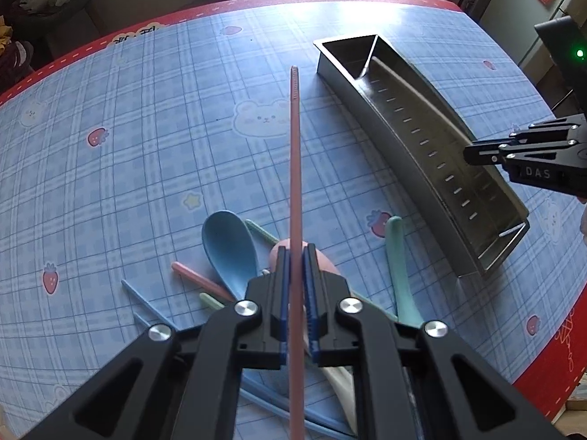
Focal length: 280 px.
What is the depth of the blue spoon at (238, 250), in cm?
21.0
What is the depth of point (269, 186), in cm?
23.8
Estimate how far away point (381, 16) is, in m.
0.387
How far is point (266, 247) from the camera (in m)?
0.215
